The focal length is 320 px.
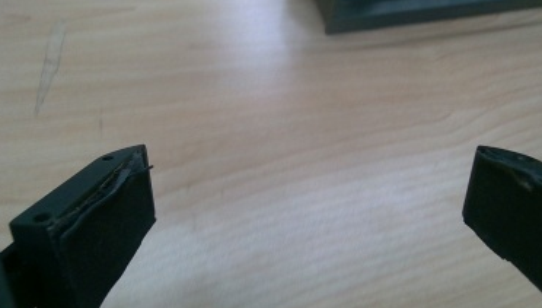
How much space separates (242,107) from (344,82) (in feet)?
0.239

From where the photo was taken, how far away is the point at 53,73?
0.202 metres

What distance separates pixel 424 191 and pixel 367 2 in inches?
5.86

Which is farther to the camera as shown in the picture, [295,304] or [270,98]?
[270,98]

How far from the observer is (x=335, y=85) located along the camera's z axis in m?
0.212

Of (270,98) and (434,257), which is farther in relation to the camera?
(270,98)

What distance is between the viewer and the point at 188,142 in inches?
7.05

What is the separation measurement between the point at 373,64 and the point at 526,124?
0.106m

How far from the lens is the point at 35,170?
0.164m

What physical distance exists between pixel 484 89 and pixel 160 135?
0.719 feet

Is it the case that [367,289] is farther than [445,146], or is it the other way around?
[445,146]

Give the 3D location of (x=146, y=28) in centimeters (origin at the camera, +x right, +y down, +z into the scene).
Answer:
(-9.3, -9.3, 23.3)

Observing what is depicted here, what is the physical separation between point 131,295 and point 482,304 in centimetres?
15.5

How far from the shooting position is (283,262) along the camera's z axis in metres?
0.146

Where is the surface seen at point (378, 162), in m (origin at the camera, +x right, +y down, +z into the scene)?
(0.061, 0.005, 0.180)

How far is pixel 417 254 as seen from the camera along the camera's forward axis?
0.497 ft

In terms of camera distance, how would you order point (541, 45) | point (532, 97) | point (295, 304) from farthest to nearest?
point (541, 45) → point (532, 97) → point (295, 304)

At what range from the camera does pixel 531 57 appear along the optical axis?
0.236m

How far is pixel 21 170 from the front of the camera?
0.536 feet

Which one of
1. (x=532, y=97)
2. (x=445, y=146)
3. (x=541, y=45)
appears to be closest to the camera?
(x=445, y=146)

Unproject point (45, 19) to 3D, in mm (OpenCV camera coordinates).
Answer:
(-166, -99, 231)

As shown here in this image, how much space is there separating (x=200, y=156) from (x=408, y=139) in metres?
0.124

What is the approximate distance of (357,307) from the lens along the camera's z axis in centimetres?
13.7
